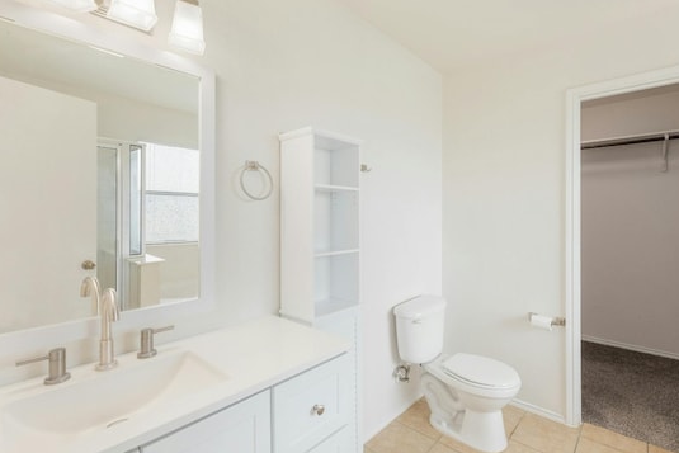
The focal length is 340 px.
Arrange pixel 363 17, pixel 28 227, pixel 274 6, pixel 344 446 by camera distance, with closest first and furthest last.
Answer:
pixel 28 227
pixel 344 446
pixel 274 6
pixel 363 17

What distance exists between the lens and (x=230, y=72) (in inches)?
55.5

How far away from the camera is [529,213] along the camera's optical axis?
2.27 metres

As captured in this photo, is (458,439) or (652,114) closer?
(458,439)

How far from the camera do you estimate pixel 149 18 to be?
108cm

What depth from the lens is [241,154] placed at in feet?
4.74

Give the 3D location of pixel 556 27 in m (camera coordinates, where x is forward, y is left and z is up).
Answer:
(1.95, -1.31, 1.20)

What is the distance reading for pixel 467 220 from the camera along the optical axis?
2.56 metres

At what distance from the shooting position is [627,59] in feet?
6.14

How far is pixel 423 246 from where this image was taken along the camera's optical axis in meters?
2.50

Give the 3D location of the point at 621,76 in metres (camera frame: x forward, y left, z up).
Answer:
(1.89, -1.66, 0.88)

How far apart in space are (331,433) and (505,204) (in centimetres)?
190

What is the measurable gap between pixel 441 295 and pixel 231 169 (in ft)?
6.41

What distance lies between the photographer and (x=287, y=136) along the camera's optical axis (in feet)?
5.02

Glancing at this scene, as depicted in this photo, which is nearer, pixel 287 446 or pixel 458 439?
pixel 287 446

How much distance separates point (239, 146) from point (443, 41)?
1.58 metres

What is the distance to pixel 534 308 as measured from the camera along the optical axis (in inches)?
88.6

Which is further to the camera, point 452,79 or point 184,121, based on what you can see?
point 452,79

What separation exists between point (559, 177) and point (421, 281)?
1.15 m

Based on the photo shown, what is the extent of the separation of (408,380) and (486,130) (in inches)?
73.3

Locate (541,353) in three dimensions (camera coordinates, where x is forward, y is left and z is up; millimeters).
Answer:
(2230, -1354, -846)

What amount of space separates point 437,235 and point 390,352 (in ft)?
3.16

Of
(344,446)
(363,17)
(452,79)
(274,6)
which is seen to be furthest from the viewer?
(452,79)
